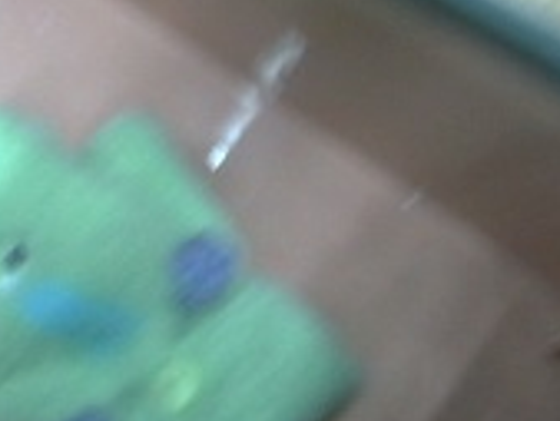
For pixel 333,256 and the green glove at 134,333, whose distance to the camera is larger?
It's pixel 333,256.
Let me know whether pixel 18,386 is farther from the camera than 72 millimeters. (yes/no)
Yes.
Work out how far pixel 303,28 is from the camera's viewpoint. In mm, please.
Close to 167 millimeters.
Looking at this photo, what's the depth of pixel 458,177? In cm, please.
17.8 centimeters, roughly.
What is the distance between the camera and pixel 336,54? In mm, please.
Roughly 168 millimeters.
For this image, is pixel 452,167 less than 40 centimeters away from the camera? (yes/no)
Yes.
